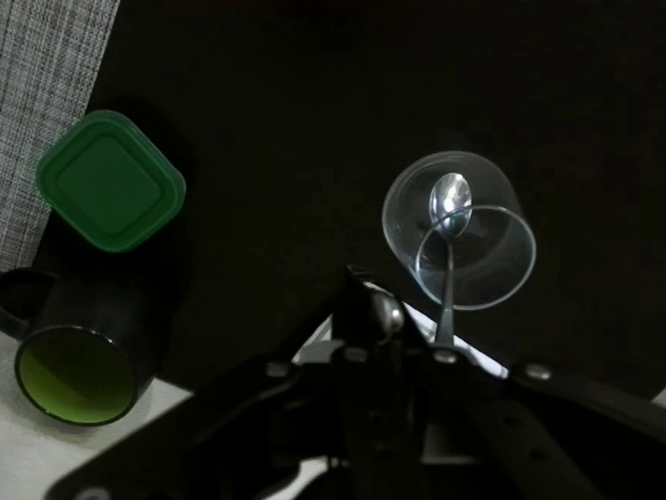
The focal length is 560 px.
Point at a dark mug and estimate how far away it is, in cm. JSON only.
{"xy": [85, 319], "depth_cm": 37.7}
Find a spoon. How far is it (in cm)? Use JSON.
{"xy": [452, 189], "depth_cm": 40.1}
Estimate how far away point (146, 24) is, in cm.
38.0
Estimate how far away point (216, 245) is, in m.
0.457
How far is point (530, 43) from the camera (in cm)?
37.3
